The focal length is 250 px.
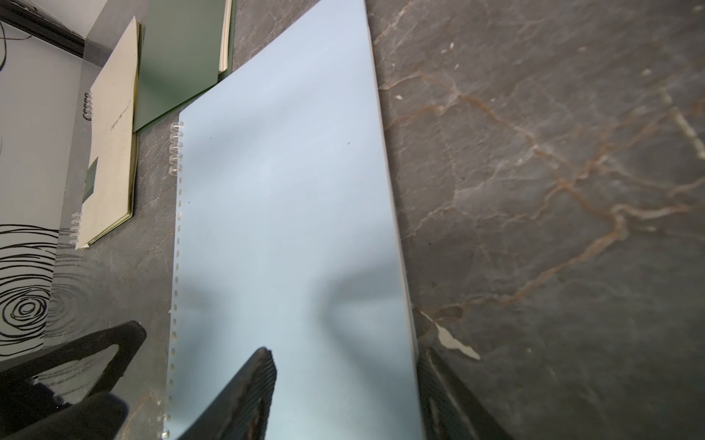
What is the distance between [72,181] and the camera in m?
0.459

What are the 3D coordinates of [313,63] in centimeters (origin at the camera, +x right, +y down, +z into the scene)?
(-1.8, -8.6, 14.4)

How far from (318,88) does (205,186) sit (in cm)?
11.6

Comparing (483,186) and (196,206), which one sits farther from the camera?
(196,206)

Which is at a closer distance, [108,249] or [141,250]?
[141,250]

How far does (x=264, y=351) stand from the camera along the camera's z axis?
8.9 centimetres

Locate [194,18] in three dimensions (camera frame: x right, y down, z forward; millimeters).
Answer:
(-149, -186, 244)

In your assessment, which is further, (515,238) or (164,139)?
(164,139)

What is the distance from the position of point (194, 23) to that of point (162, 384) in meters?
0.310

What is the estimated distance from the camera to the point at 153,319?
223 millimetres

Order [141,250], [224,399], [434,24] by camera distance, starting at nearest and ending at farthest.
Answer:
[224,399]
[434,24]
[141,250]

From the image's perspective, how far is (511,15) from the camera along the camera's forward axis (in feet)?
0.311

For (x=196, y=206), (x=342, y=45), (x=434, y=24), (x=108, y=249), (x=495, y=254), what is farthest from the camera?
(x=108, y=249)

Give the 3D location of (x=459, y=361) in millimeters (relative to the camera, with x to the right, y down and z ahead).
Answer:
(42, 49, 91)

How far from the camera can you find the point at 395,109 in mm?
116

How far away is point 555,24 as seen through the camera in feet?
0.285

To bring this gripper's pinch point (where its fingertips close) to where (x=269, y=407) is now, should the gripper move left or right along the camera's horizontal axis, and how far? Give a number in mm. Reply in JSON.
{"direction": "left", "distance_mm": 28}

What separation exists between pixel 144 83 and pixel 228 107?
206 mm

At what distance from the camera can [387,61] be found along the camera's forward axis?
0.399 feet

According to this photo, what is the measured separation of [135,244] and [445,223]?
31.6cm

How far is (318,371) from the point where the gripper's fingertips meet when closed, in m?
0.031

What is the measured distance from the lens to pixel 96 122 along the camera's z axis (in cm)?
39.5

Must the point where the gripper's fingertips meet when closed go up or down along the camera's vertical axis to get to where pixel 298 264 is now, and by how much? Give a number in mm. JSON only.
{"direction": "up", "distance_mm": 28}

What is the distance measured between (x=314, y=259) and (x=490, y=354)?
3.21 inches

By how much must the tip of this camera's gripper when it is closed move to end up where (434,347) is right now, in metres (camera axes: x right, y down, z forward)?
(0.034, -0.004, 0.001)

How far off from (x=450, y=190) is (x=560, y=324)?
54 mm

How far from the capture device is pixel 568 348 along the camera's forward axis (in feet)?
0.248
